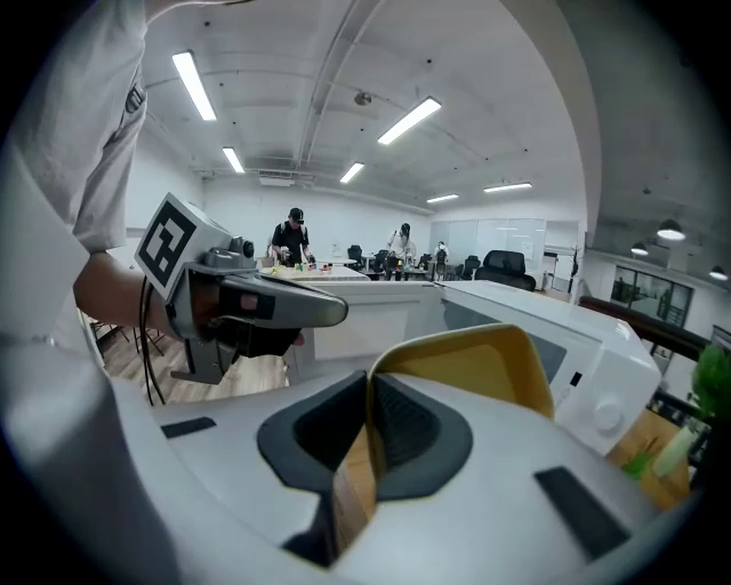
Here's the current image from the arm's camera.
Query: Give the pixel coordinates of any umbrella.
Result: not in this picture
